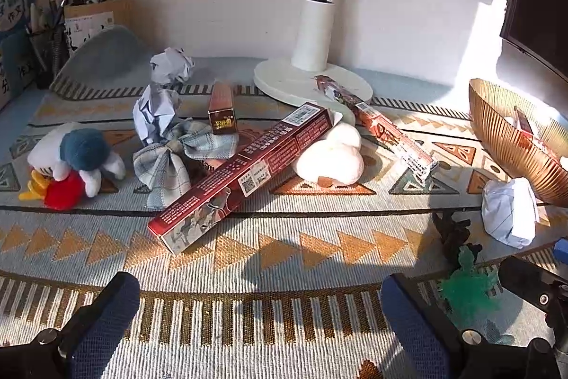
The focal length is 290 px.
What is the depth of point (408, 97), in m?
0.389
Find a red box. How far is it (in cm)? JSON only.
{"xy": [267, 155], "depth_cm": 18.8}
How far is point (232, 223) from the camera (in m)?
0.188
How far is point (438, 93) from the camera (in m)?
0.427
